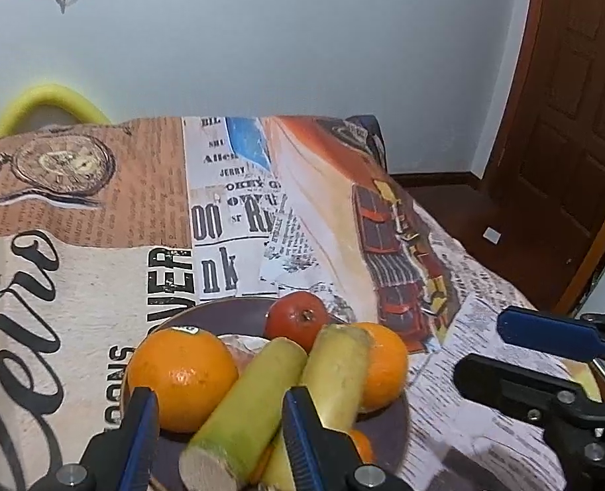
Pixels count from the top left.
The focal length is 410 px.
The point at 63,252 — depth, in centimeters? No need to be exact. Approx. 33 cm
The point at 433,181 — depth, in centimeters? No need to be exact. Approx. 210 cm
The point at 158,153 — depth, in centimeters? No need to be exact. Approx. 50 cm
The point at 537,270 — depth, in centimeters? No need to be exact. Approx. 169 cm
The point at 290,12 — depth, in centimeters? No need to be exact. Approx. 123 cm
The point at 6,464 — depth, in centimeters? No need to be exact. Approx. 17 cm
